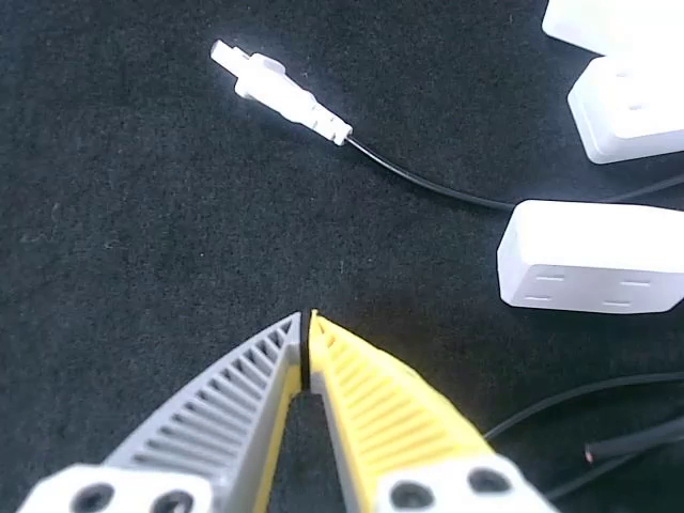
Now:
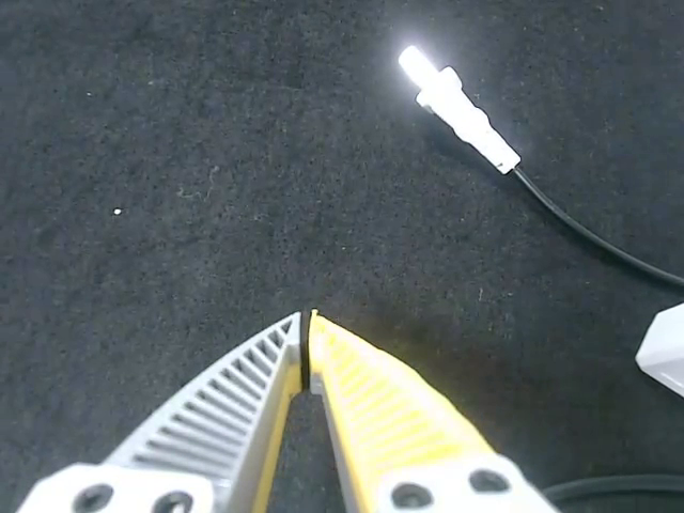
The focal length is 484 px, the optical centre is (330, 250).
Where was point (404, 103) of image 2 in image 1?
[233, 97]
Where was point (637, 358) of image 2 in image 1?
[501, 293]
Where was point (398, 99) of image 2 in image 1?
[227, 95]
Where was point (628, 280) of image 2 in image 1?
[478, 219]
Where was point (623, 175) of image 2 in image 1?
[456, 121]
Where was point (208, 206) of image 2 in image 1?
[57, 246]
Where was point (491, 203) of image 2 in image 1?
[337, 177]
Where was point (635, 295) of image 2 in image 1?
[486, 232]
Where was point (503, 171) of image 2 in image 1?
[339, 143]
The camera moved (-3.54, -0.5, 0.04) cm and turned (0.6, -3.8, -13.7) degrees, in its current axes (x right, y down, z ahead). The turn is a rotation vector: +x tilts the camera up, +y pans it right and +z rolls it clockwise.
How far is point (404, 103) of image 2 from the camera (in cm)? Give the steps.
In image 1: (233, 97)
Lens distortion: small
Corrected for the turn = (233, 97) rotated by (-0.6, 3.8, 13.7) degrees = (304, 89)
Parallax in x = 304 − 404 = -100 px
Pixels from centre = 304 − 330 = -26 px
Depth = (focal length × move right − pixels from centre × move ahead) / parallax = (484 × (-3.54) − (-26) × 0.04) / (-100) = (-1713.36 − (-1.04)) / (-100) = -1712.32 / (-100) = 17.1 cm
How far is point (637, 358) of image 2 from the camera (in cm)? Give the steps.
In image 1: (501, 293)
Lens distortion: small
Corrected for the turn = (501, 293) rotated by (-0.6, 3.8, 13.7) degrees = (522, 343)
Parallax in x = 522 − 637 = -115 px
Pixels from centre = 522 − 330 = 192 px
Depth = (focal length × move right − pixels from centre × move ahead) / parallax = (484 × (-3.54) − 192 × 0.04) / (-115) = (-1713.36 − 7.68) / (-115) = -1721.04 / (-115) = 15.0 cm
